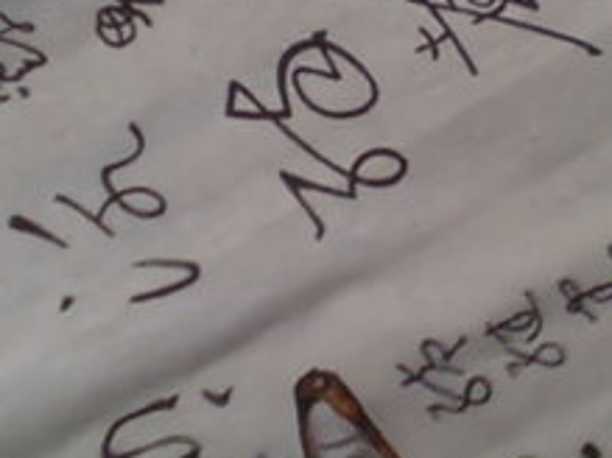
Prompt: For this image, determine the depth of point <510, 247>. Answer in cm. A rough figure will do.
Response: 28 centimeters.

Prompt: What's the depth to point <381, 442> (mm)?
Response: 285 millimeters.

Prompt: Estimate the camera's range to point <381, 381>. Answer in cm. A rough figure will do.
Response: 28 centimeters.

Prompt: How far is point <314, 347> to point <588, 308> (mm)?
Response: 62 millimeters.

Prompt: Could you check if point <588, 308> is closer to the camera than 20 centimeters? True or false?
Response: False.

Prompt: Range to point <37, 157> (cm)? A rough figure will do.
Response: 29 centimeters.

